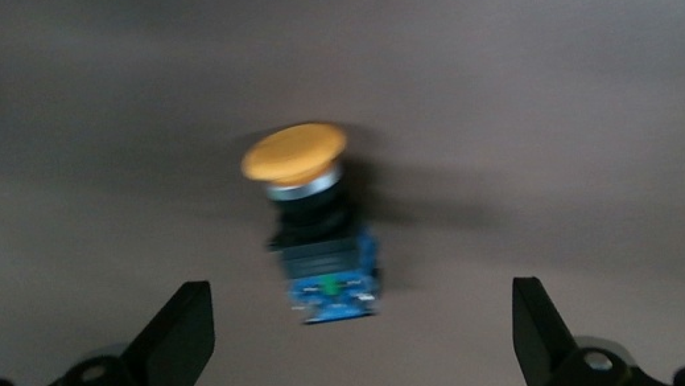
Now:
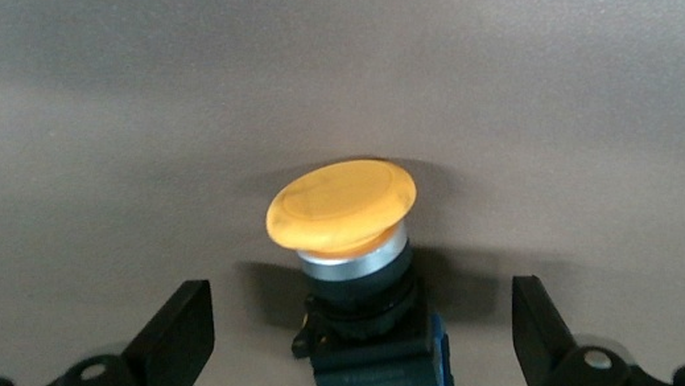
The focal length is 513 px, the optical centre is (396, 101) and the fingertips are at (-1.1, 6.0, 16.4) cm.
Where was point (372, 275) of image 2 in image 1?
[318, 194]
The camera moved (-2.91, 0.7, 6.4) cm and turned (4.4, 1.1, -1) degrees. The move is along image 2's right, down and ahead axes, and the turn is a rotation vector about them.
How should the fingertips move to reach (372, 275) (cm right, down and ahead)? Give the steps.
Match in image 1: (318, 194)
Lens distortion: small
Without the rotation = (318, 194) rotated by (-4.4, -1.1, 1) degrees = (304, 234)
Parallax in x = 304 - 372 = -68 px
Pixels from centre = 304 - 396 = -92 px
Depth = (focal length * move right - pixels from centre * move ahead) / parallax = (513 * (-2.91) - (-92) * 6.4) / (-68) = (-1492.83 - (-588.8)) / (-68) = -904.03 / (-68) = 13.3 cm
Right of the camera = (x - centre x) * depth / focal length = (372 - 396) * 13.3 / 513 = -0.6 cm
Down from the camera = (y - centre y) * depth / focal length = (275 - 101) * 13.3 / 513 = 4.5 cm
Offset = (right, down, depth) - fingertips = (-0.6, 4.5, 13.3) - (-1.1, 6.0, 16.4) = (0.5, -1.5, -3.1) cm
Between the fingers? no
